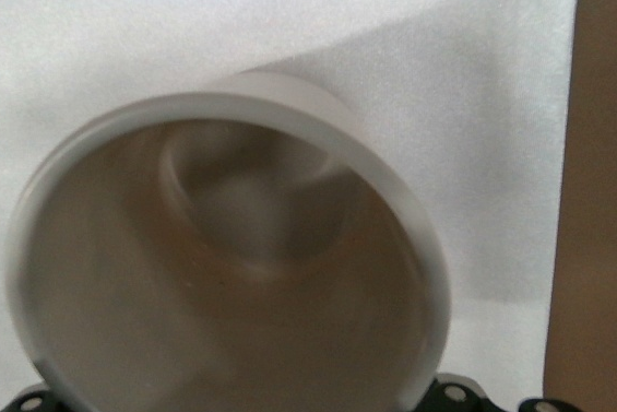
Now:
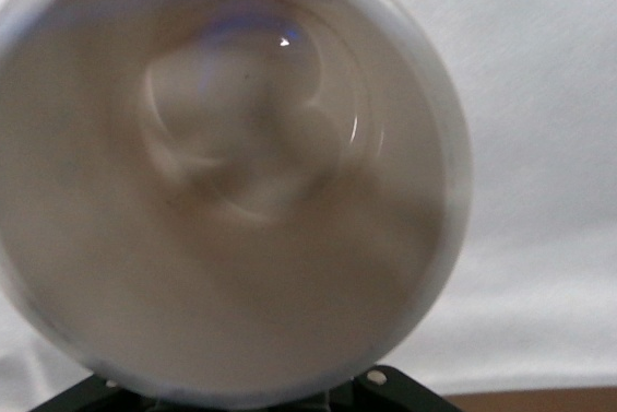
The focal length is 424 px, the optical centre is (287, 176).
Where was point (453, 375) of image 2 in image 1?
out of view
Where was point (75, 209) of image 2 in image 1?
out of view
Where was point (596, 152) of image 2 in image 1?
hidden
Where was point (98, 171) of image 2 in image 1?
out of view
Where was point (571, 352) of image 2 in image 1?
out of view
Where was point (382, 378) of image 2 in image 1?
on the gripper
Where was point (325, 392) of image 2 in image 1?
on the gripper
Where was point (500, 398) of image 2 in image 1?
out of view
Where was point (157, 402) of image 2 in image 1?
on the gripper
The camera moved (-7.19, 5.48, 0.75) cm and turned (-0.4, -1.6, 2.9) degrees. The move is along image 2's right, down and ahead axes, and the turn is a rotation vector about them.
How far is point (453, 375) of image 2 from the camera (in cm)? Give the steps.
Same point in image 1: out of view, so can't triangulate
Estimated depth ≈ 20.5 cm
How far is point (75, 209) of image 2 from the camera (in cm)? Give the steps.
Same point in image 1: out of view, so can't triangulate
Estimated depth ≈ 12.2 cm
